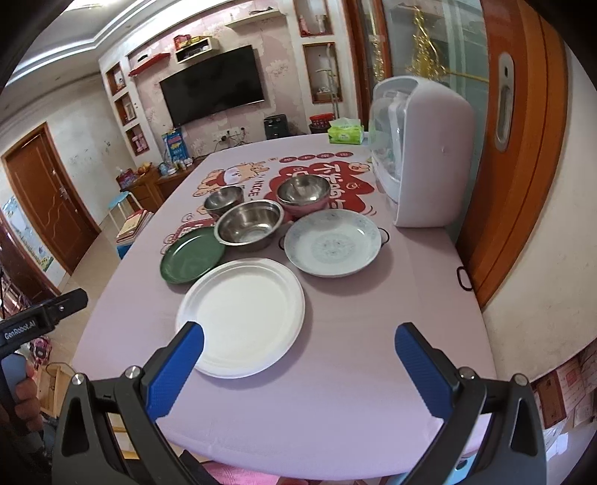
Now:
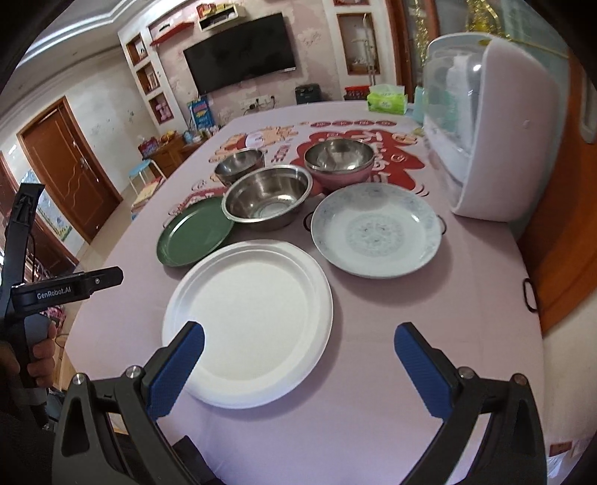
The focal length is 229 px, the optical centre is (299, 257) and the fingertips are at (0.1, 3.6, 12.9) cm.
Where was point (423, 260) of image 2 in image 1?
[368, 261]
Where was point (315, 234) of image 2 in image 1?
[287, 251]
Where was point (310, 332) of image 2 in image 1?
[289, 320]
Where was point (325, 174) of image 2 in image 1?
[293, 205]
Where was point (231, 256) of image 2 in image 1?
[225, 272]
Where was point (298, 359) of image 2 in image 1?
[281, 339]
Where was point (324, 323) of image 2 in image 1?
[299, 313]
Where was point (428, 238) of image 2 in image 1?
[372, 246]
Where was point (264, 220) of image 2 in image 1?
[248, 243]
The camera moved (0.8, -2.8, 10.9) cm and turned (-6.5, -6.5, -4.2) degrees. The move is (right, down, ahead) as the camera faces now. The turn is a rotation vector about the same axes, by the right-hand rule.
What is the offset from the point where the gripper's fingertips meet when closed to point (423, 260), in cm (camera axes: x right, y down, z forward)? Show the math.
Same point in image 1: (368, 261)
Lens distortion: too large to triangulate
Depth by eye ≈ 24.8 cm
Right of the camera ≈ 14.9 cm
Down from the camera ≈ 0.4 cm
From the fingertips = (right, down, depth) - fingertips = (14.9, 0.4, 24.8) - (0.1, 3.6, 12.9) = (14.8, -3.2, 11.9) cm
Would closing now pinch that exact spot? no
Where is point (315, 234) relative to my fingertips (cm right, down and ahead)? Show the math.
Same point in image 1: (287, 251)
Lens distortion: small
Corrected for the turn = (287, 251) rotated by (6.5, 6.5, 4.2) degrees = (314, 225)
Parallax in y = 225 - 234 = -9 px, too small to triangulate
Depth by eye ≈ 29.8 cm
Right of the camera = (x - centre x) × depth / focal length = (315 - 299) × 29.8 / 229 = 2.1 cm
Down from the camera = (y - centre y) × depth / focal length = (234 - 257) × 29.8 / 229 = -3.0 cm
From the fingertips = (right, down, depth) - fingertips = (2.1, -3.0, 29.8) - (0.1, 3.6, 12.9) = (2.0, -6.6, 16.9) cm
Would closing now pinch that exact spot? no
